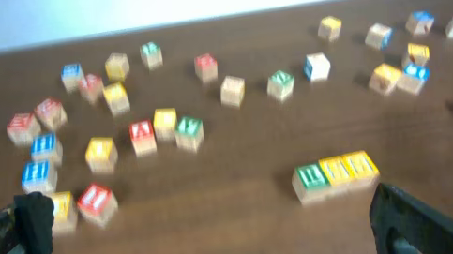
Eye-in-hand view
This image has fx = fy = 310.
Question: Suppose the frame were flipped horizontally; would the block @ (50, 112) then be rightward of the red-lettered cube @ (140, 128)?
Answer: Yes.

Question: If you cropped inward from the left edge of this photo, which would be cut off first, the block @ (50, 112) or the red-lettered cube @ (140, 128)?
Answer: The block.

